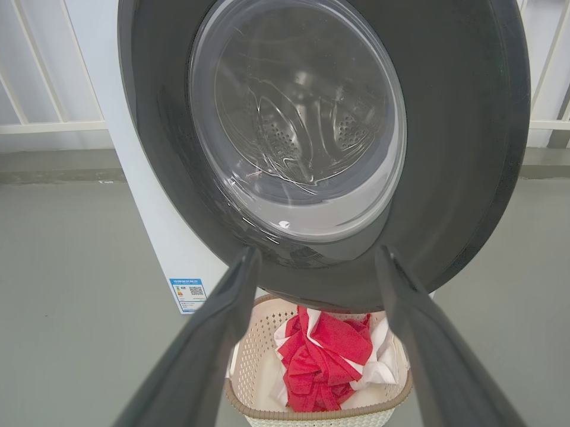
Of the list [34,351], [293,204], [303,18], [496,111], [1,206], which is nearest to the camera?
[496,111]

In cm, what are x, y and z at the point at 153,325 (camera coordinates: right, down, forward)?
(-31.1, 26.9, 71.0)

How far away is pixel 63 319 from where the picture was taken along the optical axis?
29.70 inches

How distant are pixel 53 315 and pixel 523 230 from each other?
4.716ft

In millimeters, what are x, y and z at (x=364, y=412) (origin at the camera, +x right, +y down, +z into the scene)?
(107, 268, 359)

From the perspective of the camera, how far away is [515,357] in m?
0.53

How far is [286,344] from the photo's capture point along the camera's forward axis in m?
0.53

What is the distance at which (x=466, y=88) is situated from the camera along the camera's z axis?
0.20 m

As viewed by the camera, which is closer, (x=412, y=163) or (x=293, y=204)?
(x=412, y=163)

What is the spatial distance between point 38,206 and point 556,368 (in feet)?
6.00

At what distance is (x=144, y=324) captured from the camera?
0.72 metres

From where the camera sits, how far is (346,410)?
0.36m

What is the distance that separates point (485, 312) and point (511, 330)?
6.4 centimetres

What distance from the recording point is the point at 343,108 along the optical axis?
459mm

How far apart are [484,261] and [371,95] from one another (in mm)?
663

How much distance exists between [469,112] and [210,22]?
332mm

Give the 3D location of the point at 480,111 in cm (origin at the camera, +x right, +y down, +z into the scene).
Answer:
(14.8, -7.8, 20.3)

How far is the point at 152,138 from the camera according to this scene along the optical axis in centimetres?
44.4

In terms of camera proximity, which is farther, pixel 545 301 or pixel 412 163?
pixel 545 301

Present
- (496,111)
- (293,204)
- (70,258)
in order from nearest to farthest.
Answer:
(496,111), (293,204), (70,258)

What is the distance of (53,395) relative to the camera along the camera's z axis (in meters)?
0.58

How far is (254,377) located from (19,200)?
4.777ft

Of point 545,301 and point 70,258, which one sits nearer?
point 545,301
